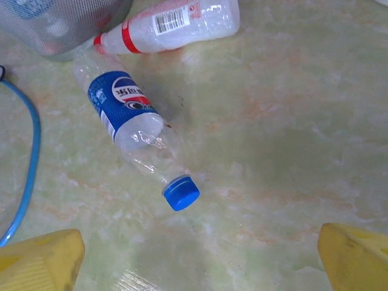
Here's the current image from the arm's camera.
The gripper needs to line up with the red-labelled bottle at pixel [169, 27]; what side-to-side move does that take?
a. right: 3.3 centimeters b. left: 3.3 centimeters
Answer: b
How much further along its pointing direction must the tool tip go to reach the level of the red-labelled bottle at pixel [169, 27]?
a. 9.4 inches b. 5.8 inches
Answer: a
